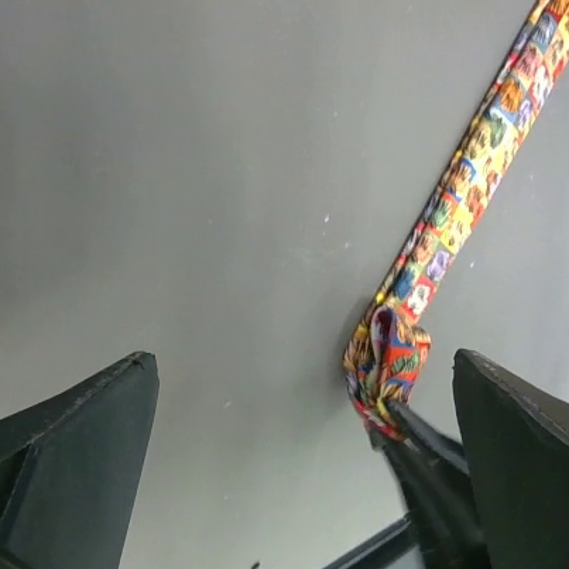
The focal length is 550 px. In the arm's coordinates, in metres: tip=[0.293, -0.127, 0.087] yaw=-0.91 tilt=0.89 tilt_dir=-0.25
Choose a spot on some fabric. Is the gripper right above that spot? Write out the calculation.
Fabric: at (384, 359)
Going straight down, the gripper lands at: (161, 293)
Gap right in the image: about 0.103 m
Gap up in the image: about -0.058 m
Image right, in the arm's axes = (cos(yaw), sin(yaw)) = (cos(-0.91), sin(-0.91)) = (0.614, -0.790)
Image up, in the arm's axes = (-sin(yaw), cos(yaw)) = (0.790, 0.614)
Move = gap right * image right + gap up * image up = 0.103 * (0.614, -0.790) + (-0.058) * (0.790, 0.614) = (0.017, -0.117) m
Target = tip + move = (0.293, -0.127) + (0.017, -0.117) = (0.310, -0.244) m
Distance to move = sqrt(0.017^2 + (-0.117)^2) = 0.118 m
Lined up (within 0.02 m)? 0.118 >= 0.02, so no
